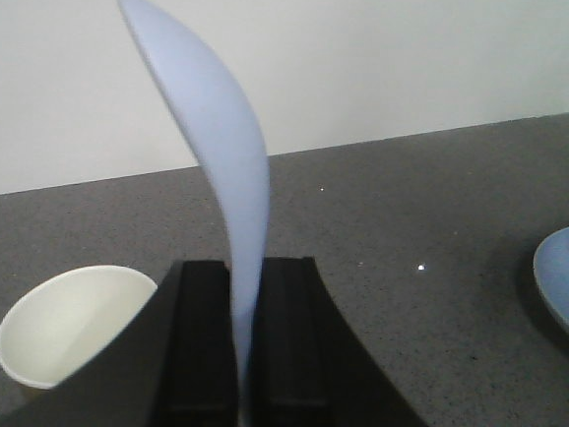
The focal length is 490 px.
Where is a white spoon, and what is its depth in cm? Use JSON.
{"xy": [220, 132], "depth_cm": 9.0}
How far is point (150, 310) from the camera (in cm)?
8.9
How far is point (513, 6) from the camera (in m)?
0.711
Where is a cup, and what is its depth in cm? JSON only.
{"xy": [68, 324], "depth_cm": 31.3}
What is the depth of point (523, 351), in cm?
39.4
